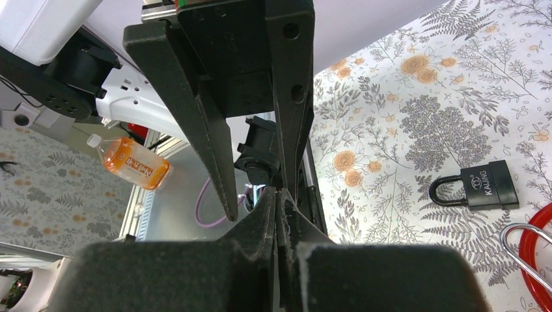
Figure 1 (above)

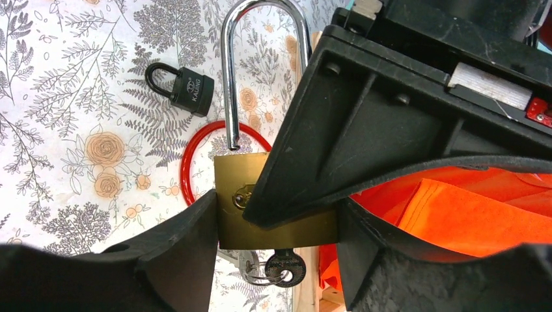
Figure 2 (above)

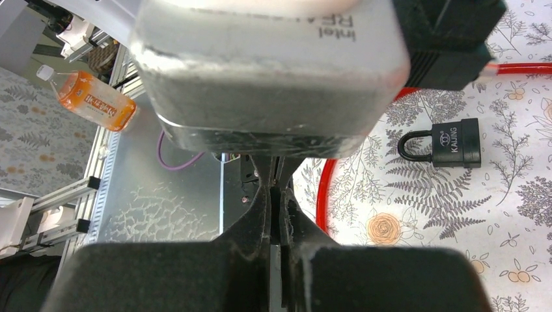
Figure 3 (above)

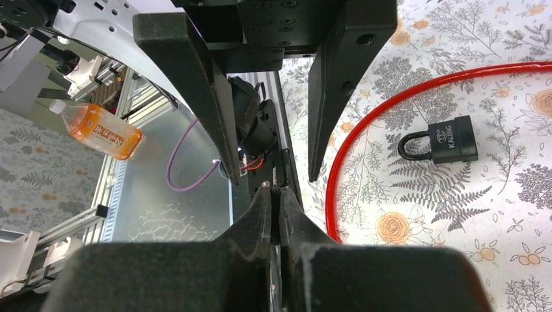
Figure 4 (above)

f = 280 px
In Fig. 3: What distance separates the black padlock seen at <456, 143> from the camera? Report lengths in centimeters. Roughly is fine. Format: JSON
{"answer_cm": 32}
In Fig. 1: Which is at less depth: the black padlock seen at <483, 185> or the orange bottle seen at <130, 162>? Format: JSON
{"answer": "black padlock"}
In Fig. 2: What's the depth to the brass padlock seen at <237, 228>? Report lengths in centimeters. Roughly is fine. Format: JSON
{"answer_cm": 13}
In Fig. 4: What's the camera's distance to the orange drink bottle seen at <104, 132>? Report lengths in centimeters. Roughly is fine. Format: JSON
{"answer_cm": 68}
